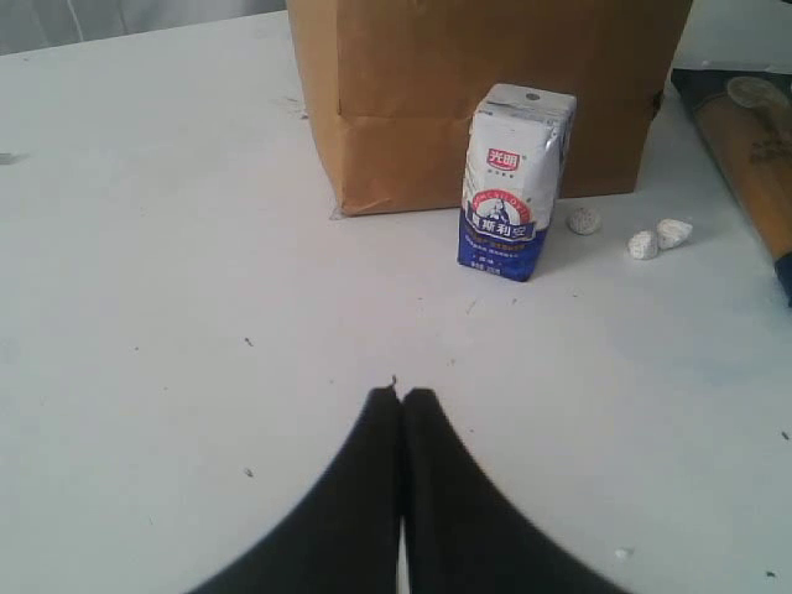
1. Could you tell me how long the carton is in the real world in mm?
The overall length of the carton works out to 107 mm.
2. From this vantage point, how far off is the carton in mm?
The z-distance from the camera to the carton is 318 mm.
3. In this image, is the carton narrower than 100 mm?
Yep
